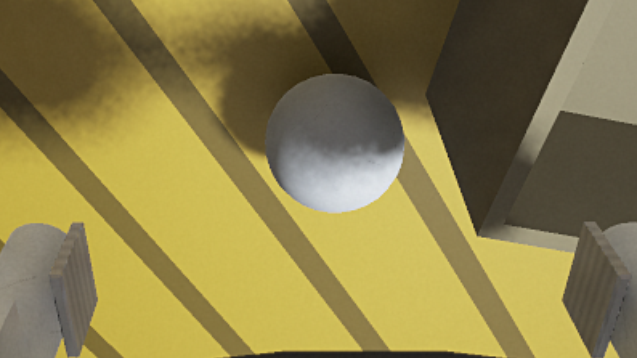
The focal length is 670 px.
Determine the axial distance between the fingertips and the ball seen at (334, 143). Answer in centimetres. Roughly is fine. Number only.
6
